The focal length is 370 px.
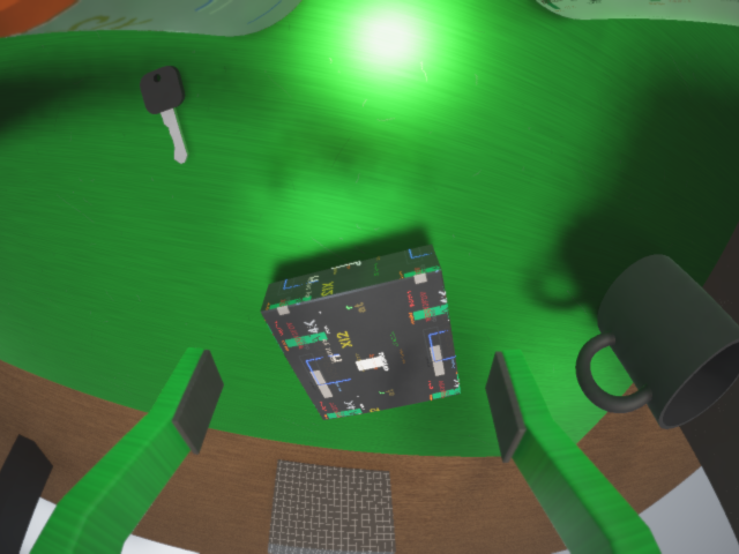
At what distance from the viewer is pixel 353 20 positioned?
0.419ft

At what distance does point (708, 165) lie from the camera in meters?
0.16

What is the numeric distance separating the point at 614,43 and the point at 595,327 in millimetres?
184

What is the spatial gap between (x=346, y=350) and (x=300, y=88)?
5.10 inches

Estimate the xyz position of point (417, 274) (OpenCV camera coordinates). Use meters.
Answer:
(0.022, -0.001, 0.169)

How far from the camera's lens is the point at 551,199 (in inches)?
6.90

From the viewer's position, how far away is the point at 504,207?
177 millimetres

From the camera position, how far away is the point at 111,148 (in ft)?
0.49

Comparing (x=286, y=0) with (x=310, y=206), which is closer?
(x=286, y=0)

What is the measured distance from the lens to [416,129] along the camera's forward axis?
0.510ft

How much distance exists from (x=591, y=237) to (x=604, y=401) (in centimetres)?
9.4

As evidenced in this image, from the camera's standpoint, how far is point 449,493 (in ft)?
6.33

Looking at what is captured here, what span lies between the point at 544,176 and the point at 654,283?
102 mm

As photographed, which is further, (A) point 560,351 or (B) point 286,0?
(A) point 560,351

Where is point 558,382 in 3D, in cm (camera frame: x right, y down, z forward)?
(14.9, 8.3, 25.9)

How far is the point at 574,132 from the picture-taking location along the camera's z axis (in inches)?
6.11

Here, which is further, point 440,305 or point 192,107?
point 440,305
